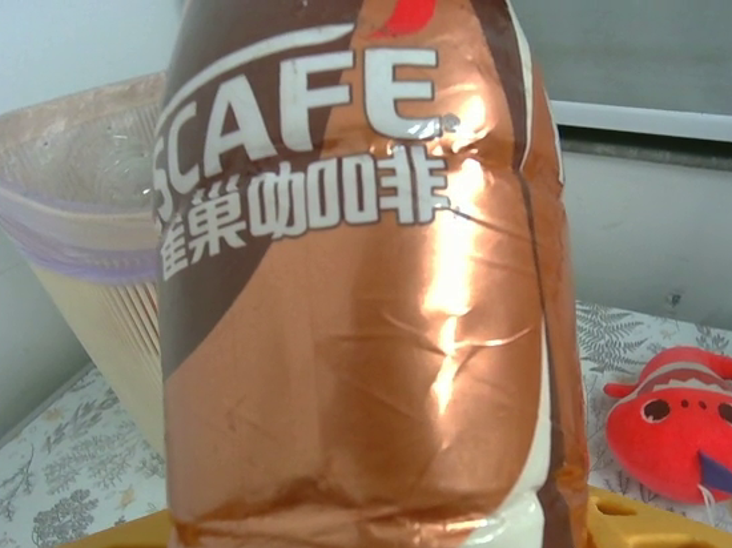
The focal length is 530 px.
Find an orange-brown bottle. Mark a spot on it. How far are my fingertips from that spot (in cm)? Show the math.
Where the fingertips would meet: pixel (400, 514), depth ≈ 9.3 cm
Orange-brown bottle: pixel (370, 362), depth ≈ 5.5 cm
Forward = object depth - fingertip depth = 5.5 - 9.3 = -3.8 cm
Right of the fingertips ≈ -0.4 cm
Down from the fingertips ≈ -3.0 cm
Distance = √(forward² + right² + down²) = √((-3.8)² + (-0.4)² + (-3.0)²) = 4.9 cm
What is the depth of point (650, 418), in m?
0.429
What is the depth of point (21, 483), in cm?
48.4
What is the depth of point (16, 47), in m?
0.500
